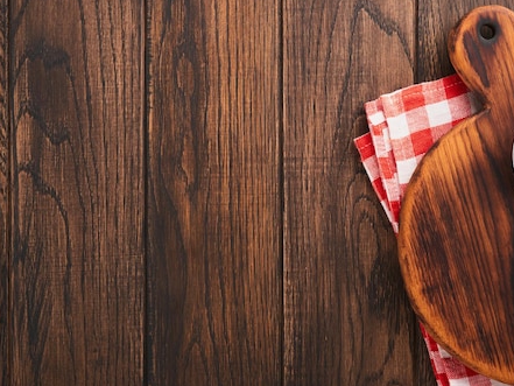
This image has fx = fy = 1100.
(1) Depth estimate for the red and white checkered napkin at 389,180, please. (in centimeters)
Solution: It's 88.2 cm away.
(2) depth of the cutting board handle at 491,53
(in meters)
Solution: Roughly 0.872 m from the viewpoint.
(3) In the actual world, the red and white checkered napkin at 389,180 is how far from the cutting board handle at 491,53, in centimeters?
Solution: Looks like 12.9 cm.
